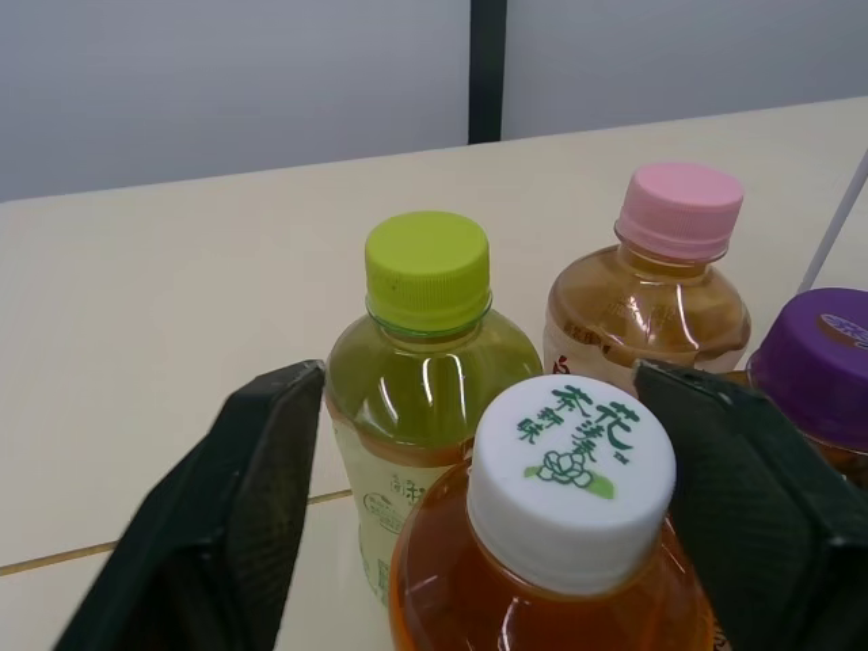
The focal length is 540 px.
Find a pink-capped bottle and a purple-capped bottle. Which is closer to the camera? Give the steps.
Pink-capped bottle: pixel (663, 273), depth ≈ 15.4 cm
Purple-capped bottle: pixel (822, 353), depth ≈ 10.6 cm
Depths: 10.6 < 15.4
Closer to the camera: purple-capped bottle
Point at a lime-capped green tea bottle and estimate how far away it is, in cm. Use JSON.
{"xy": [425, 339], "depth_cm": 12.8}
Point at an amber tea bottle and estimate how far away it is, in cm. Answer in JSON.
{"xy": [570, 469], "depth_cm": 7.0}
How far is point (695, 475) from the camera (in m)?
0.08
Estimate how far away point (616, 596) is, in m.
0.08
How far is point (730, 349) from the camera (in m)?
0.15
